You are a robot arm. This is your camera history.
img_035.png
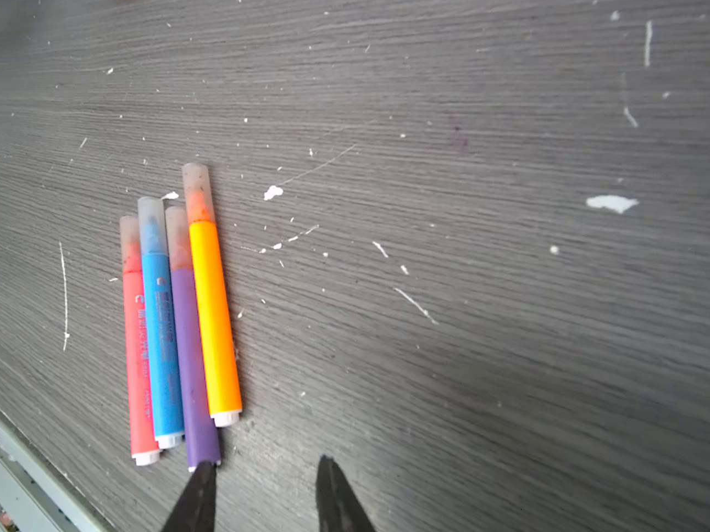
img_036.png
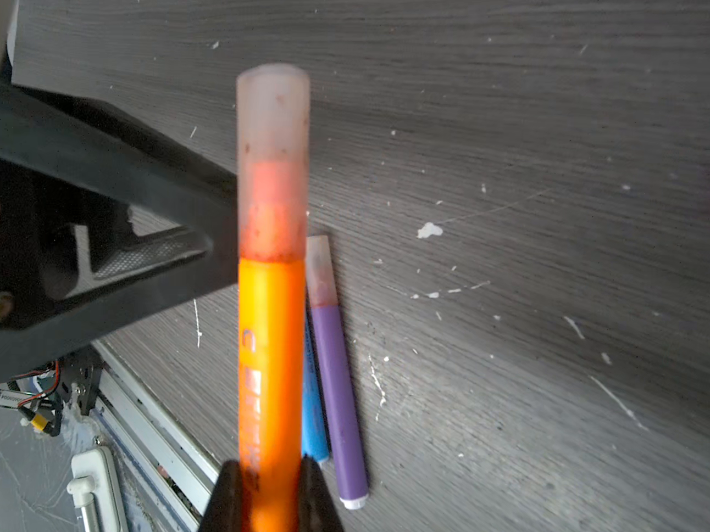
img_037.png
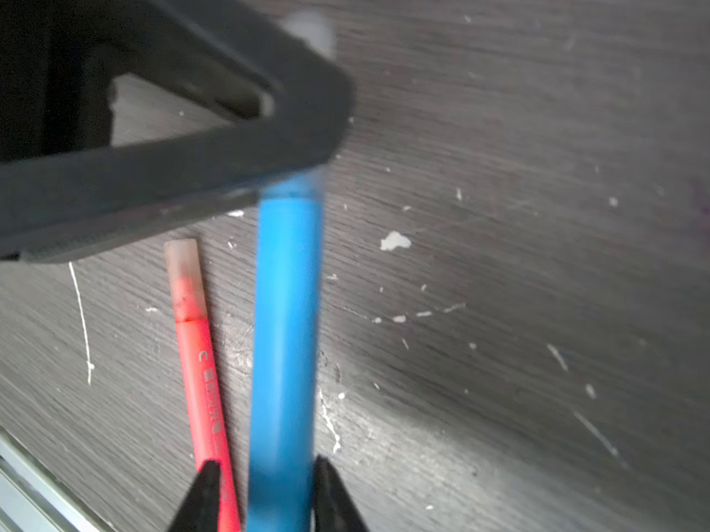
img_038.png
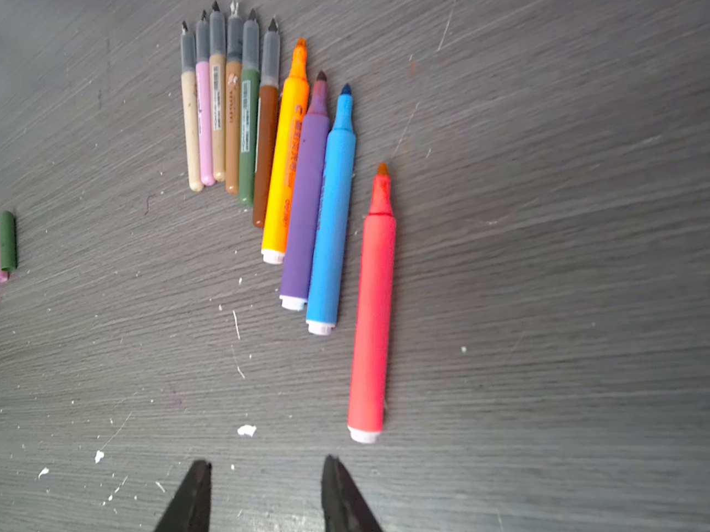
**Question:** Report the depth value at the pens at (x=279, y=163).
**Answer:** 20.1 cm

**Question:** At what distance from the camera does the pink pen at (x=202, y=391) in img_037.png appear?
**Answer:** 15.4 cm

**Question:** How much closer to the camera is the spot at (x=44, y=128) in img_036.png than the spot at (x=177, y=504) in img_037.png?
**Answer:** 10.5 cm

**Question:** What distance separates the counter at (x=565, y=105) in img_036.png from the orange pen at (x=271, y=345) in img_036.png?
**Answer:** 15.1 cm

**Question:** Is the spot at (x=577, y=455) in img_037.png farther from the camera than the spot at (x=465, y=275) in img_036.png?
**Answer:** No

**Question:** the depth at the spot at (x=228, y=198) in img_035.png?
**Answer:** 20.0 cm

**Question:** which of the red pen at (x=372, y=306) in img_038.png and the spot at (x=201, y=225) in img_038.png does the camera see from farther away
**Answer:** The spot at (x=201, y=225) in img_038.png

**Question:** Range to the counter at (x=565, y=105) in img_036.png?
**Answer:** 16.5 cm

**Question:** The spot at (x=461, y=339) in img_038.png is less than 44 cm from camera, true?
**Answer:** Yes

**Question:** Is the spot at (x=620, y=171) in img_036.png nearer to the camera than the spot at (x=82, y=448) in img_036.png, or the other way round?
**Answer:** The spot at (x=620, y=171) in img_036.png

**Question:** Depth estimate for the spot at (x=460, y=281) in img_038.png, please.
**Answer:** 18.1 cm

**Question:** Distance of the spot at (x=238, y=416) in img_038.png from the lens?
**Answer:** 20.7 cm

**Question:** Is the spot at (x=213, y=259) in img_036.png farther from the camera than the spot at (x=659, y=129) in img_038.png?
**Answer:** No

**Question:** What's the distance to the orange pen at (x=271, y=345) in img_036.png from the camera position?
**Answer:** 7.6 cm

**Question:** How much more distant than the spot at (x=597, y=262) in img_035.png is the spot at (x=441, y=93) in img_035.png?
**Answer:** 2.7 cm

